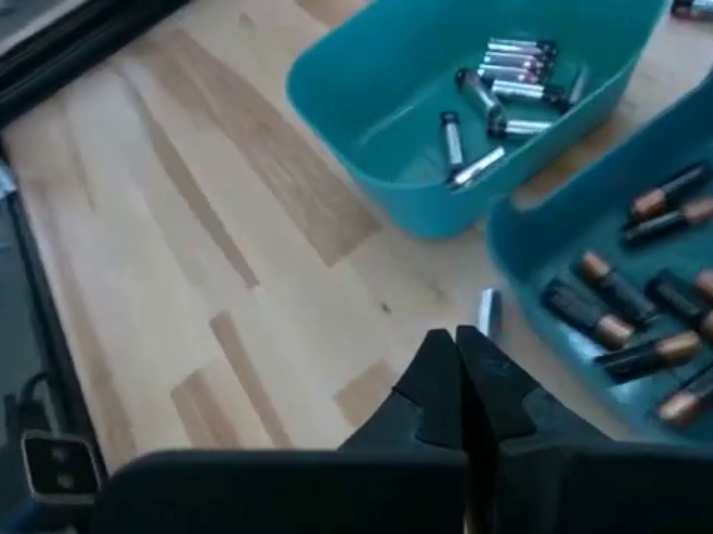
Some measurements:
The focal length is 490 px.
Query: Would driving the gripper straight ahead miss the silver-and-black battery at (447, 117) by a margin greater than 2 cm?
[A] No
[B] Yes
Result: [B]
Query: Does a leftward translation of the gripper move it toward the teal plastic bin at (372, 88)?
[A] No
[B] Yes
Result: [B]
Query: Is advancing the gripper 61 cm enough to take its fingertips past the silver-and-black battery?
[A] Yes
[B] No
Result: [A]
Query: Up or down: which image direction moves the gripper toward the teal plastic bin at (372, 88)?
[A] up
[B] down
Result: [A]
